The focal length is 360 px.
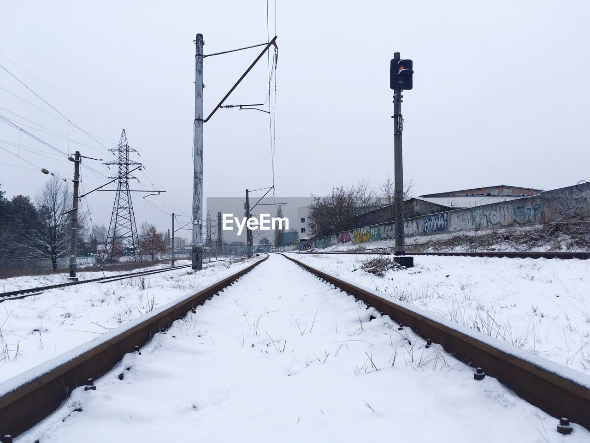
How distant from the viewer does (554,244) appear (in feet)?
44.8

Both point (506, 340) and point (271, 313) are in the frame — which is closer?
point (506, 340)

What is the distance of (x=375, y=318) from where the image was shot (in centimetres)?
420

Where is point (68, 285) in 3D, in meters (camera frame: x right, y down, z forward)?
(-7.94, 2.26, 12.68)

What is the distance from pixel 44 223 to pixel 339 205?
37.5 metres

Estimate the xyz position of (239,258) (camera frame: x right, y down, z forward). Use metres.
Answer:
(-5.30, 3.57, 34.75)

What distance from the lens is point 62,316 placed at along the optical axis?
584 cm

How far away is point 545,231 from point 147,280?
15997 mm

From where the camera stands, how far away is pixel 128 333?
2840 mm

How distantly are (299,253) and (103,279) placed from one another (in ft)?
134

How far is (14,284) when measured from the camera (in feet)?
53.5

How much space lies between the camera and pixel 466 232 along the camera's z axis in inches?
917

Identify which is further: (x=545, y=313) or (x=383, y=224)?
(x=383, y=224)

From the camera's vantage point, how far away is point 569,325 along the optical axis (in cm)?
374

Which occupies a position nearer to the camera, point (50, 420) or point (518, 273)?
point (50, 420)

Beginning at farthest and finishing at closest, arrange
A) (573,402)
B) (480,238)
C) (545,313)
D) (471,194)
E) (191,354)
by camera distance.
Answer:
(471,194) → (480,238) → (545,313) → (191,354) → (573,402)

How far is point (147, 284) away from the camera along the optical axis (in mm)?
10938

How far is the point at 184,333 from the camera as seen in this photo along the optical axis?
378 cm

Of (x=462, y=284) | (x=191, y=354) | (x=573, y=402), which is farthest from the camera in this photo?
(x=462, y=284)

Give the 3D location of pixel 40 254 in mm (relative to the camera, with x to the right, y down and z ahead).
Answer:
(-27065, 3460, 38438)

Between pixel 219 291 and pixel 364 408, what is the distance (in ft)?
17.4

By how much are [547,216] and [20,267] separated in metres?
44.9

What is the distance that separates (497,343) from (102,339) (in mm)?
2649
